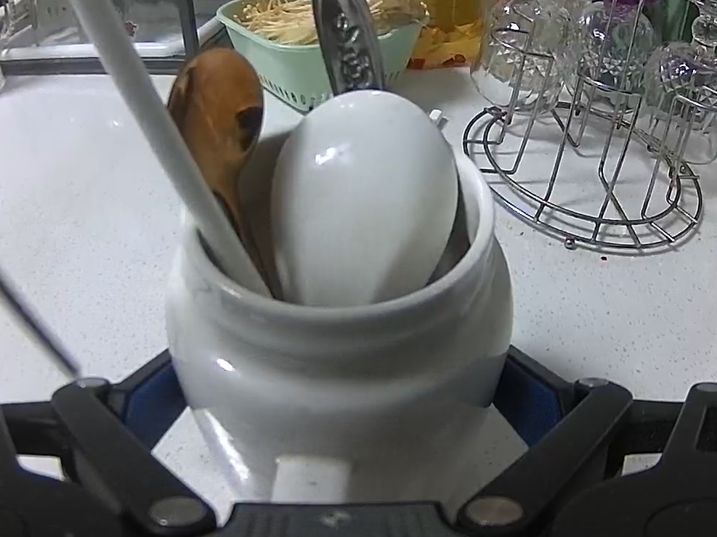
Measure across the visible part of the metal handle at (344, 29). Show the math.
Real size: about 1.3 cm
Opposite edges: (318, 37), (372, 22)
Apparent size = sqrt((372 - 318)^2 + (37 - 22)^2) = 56 px
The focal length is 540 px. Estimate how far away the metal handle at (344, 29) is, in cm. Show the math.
Distance = focal length * real size / apparent size = 540 * 1.3 / 56 = 12.5 cm
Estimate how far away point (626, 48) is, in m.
0.289
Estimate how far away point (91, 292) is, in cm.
25.6
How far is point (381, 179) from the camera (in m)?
0.101
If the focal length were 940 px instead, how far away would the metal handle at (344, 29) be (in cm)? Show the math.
Distance = focal length * real size / apparent size = 940 * 1.3 / 56 = 21.8 cm
